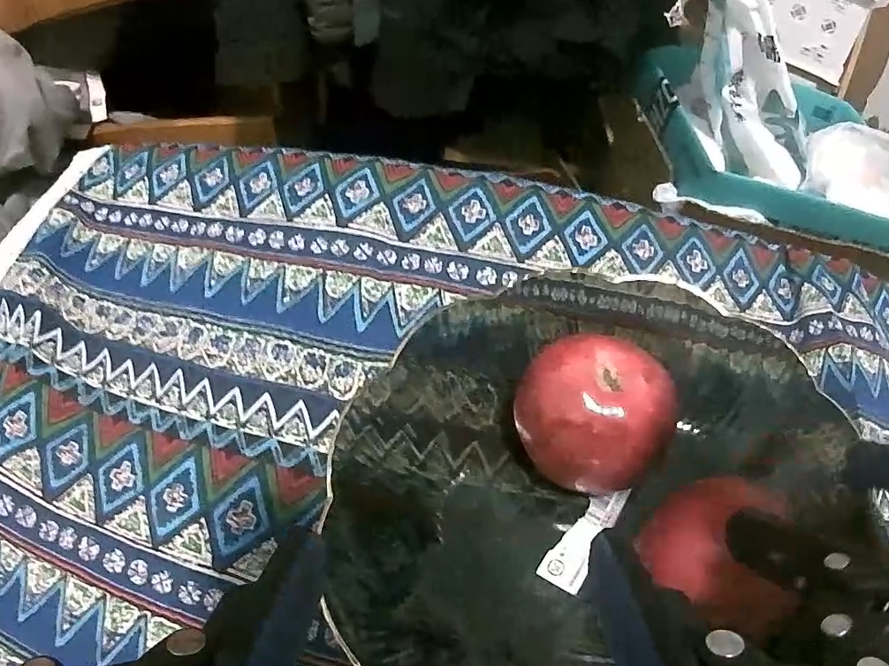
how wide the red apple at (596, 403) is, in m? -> Roughly 0.064 metres.
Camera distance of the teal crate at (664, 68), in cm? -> Looks like 49.9 centimetres.
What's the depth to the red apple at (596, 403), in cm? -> 20.7 centimetres or so.
